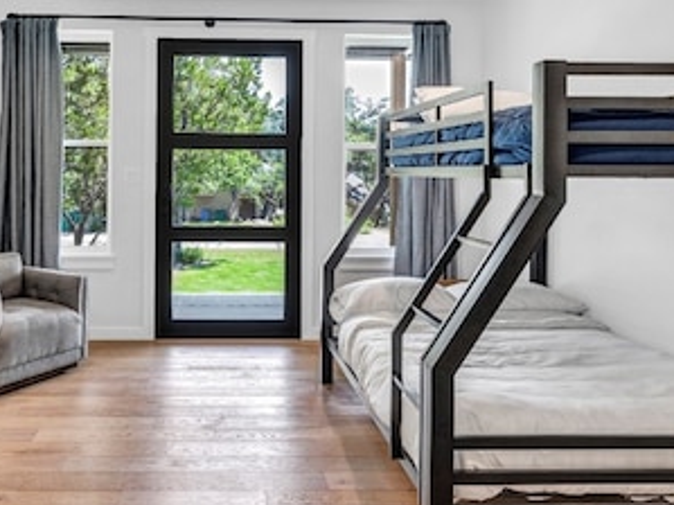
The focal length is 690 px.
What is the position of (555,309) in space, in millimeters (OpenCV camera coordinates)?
(1122, 281, 3899)

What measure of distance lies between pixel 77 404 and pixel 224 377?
93 centimetres

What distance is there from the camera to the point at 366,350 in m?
3.32

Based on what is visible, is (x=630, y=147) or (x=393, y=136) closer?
(x=630, y=147)

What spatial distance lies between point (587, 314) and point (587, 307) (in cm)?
5

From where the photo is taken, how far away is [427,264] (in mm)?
5191

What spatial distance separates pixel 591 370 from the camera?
116 inches

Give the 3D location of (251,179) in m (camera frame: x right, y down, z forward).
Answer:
(-0.66, -0.56, 5.16)

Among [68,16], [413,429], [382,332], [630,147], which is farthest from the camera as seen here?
[68,16]

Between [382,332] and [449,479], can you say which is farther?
[382,332]

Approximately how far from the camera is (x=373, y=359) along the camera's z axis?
3.19 meters

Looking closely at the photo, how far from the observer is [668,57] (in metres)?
3.25

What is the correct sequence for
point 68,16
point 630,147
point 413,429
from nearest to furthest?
point 630,147
point 413,429
point 68,16

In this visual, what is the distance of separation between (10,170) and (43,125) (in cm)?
40

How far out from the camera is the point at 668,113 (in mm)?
2123

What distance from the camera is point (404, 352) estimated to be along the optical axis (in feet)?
10.4

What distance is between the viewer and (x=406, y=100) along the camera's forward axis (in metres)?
5.30

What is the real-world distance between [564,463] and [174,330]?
344 centimetres

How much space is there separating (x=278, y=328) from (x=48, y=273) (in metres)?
1.79

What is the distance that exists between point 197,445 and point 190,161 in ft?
8.11

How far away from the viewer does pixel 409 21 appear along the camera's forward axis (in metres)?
5.13

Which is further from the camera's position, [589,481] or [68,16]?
[68,16]

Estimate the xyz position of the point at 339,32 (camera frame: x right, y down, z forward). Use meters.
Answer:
(0.01, -1.66, 5.08)
